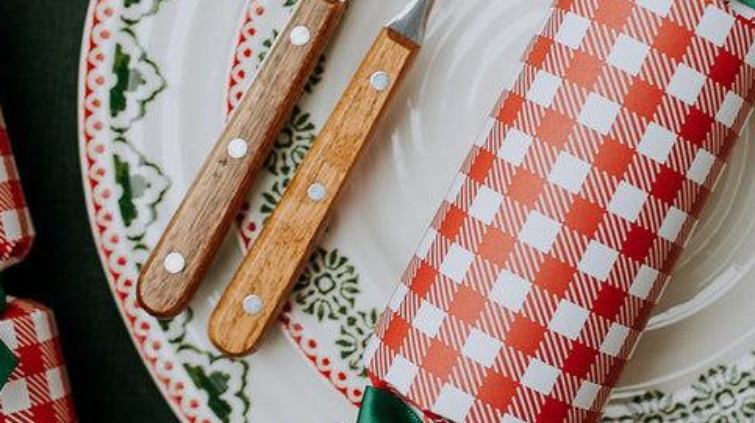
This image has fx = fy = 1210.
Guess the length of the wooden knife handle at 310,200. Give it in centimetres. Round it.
Around 10 centimetres

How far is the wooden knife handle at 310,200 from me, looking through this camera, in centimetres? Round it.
Around 33 centimetres

